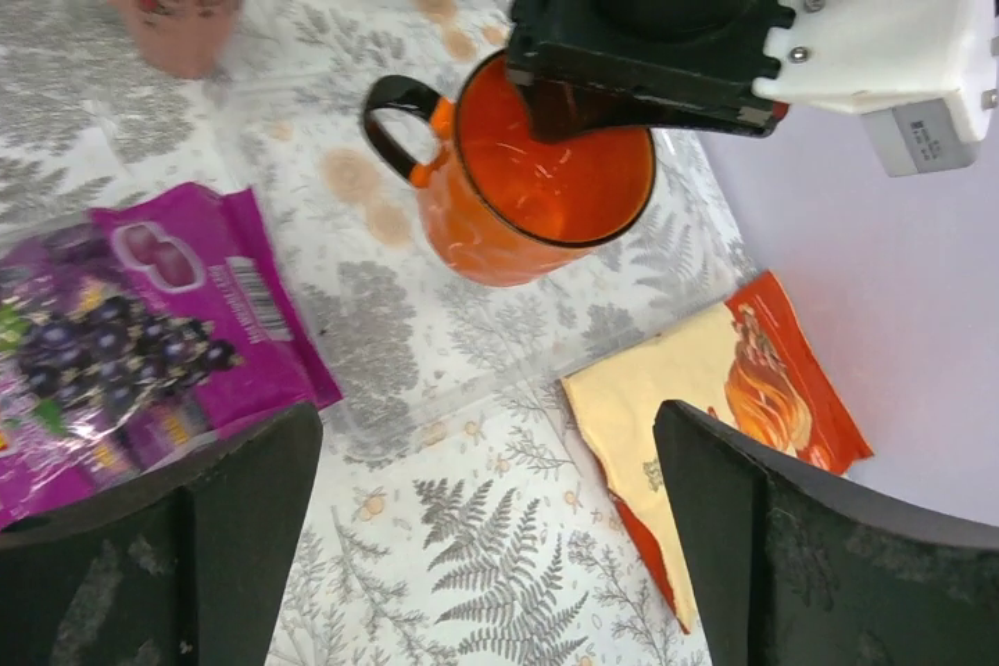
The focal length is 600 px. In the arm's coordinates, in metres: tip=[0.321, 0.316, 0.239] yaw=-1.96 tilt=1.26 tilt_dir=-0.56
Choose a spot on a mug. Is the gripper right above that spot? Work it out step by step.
Mug: pixel (521, 181)
Where the gripper would land: (302, 491)
Error right in the image ≈ 0.063 m
Error up in the image ≈ 0.141 m
Image right, in the arm's axes = (cos(yaw), sin(yaw)) = (cos(-1.96), sin(-1.96)) = (-0.379, -0.925)
Image up, in the arm's axes = (-sin(yaw), cos(yaw)) = (0.925, -0.379)
Move = error right × image right + error up × image up = 0.063 × (-0.379, -0.925) + 0.141 × (0.925, -0.379) = (0.107, -0.112) m
New position = tip + move = (0.321, 0.316) + (0.107, -0.112) = (0.428, 0.204) m
Distance to move = √(0.107² + (-0.112)²) = 0.155 m
Lined up (within 0.02 m)? 0.155 ≥ 0.02, so no
